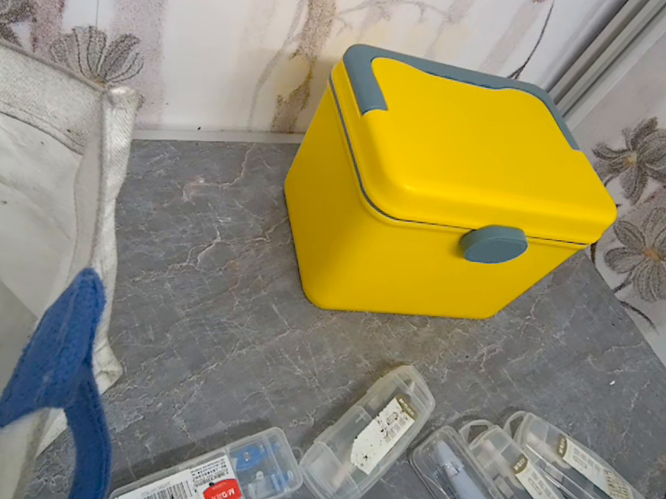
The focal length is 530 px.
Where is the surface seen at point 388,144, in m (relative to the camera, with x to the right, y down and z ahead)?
(0.033, -0.065, 0.365)

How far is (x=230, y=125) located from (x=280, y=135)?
5.5 cm

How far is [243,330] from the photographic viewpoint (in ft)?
1.328

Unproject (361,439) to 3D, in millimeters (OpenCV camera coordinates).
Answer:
(18, 127, 383)

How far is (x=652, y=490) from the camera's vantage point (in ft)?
1.677

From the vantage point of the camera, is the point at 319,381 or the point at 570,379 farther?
the point at 570,379

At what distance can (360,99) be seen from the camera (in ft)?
1.280

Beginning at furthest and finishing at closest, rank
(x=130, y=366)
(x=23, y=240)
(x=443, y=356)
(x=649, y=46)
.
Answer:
(x=649, y=46)
(x=443, y=356)
(x=130, y=366)
(x=23, y=240)

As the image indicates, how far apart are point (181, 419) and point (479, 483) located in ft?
0.774

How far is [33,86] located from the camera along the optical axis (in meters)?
0.168

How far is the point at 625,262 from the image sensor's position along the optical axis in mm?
720

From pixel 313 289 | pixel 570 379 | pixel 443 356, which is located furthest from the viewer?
pixel 570 379

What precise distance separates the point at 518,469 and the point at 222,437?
0.238 meters

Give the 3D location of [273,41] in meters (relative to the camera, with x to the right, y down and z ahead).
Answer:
(-0.060, -0.187, 0.512)

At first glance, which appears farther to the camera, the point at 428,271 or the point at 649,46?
the point at 649,46

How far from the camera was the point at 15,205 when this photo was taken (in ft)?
0.712

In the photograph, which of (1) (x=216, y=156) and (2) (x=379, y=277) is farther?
(1) (x=216, y=156)

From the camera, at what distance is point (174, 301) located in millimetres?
390

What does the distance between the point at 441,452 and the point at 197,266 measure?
23.3 centimetres

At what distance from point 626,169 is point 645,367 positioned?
0.233 metres

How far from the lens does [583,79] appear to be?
2.382 ft

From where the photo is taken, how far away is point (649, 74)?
27.15 inches

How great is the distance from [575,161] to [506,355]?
173 millimetres
